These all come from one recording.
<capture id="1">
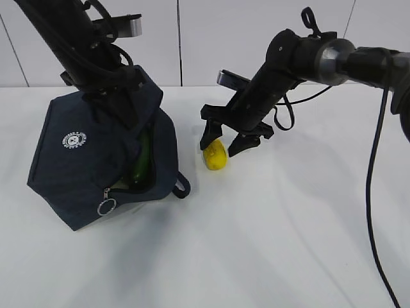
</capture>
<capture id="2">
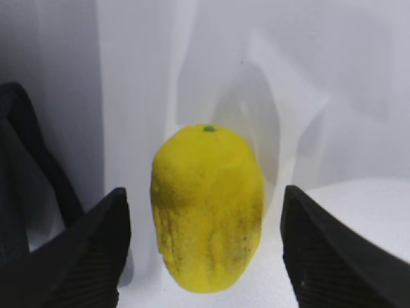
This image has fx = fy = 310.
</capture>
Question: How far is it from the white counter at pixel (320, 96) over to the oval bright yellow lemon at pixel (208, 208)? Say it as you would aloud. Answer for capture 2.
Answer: Six centimetres

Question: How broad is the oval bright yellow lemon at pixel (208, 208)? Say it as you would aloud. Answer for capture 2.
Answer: Five centimetres

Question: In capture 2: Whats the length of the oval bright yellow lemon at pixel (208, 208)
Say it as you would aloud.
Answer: Seven centimetres

